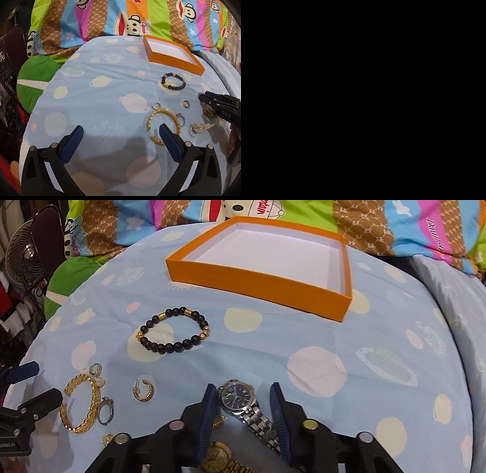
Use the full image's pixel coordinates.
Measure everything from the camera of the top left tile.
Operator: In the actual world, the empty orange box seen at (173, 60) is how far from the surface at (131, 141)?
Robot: 23.4 centimetres
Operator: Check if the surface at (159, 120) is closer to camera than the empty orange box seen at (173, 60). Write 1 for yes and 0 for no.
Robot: 1
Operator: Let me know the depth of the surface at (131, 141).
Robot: 11.6 centimetres
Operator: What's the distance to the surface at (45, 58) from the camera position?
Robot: 30.3 centimetres
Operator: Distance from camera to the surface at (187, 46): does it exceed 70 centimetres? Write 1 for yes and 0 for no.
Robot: 0
